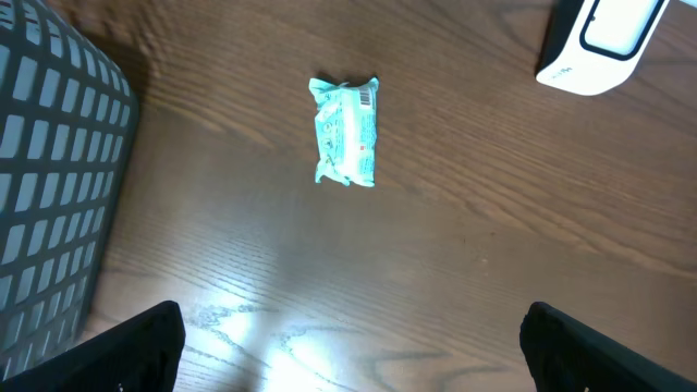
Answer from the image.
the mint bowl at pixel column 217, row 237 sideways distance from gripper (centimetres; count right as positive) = No mint bowl in this image
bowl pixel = Not in the image
